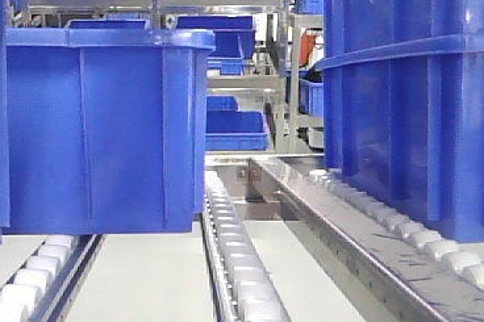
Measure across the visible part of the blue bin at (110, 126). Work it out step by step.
Actual span ≈ 16.9 cm
Edges: (110, 30), (110, 231)
Span in the image = 231 - 30 = 201 px
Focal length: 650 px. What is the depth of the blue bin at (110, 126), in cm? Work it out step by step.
Depth = focal length · actual span / span in the image = 650 · 16.9 / 201 = 54.7 cm
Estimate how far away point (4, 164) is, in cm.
43.7
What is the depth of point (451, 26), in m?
0.530
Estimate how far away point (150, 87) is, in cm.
53.7
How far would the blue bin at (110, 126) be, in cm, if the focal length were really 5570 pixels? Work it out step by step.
Depth = focal length · actual span / span in the image = 5570 · 16.9 / 201 = 468.3 cm
